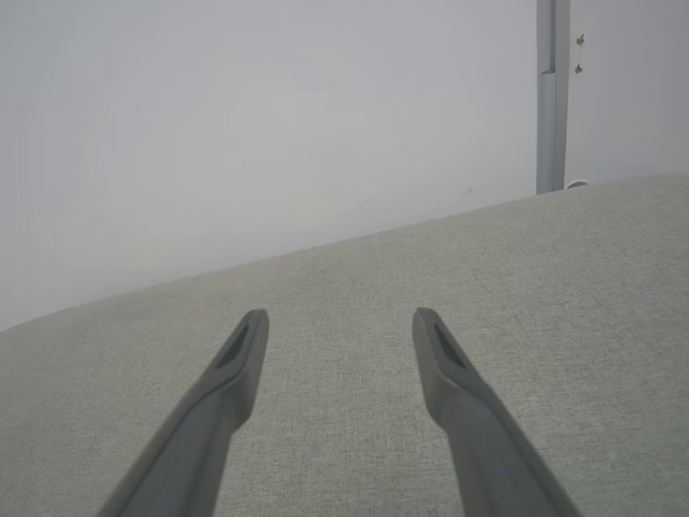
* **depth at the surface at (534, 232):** 13.5 in.
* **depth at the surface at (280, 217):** 24.5 in.
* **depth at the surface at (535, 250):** 12.5 in.
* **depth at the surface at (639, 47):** 21.6 in.
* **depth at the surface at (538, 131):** 22.1 in.
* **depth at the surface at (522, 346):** 9.5 in.
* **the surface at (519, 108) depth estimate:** 21.2 in.
